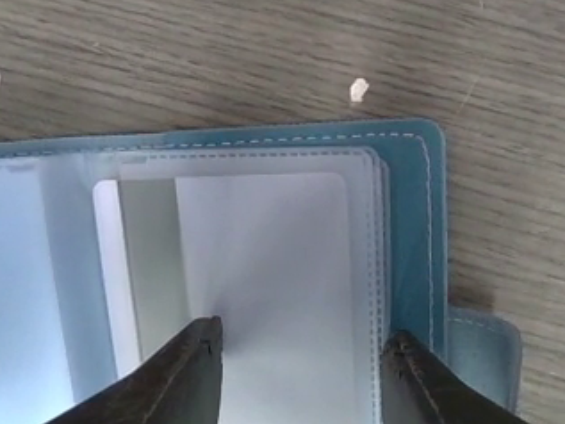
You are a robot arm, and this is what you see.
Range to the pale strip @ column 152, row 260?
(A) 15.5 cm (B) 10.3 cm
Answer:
A
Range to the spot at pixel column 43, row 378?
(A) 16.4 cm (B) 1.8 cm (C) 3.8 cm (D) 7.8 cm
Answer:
A
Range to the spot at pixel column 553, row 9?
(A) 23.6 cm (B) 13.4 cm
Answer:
B
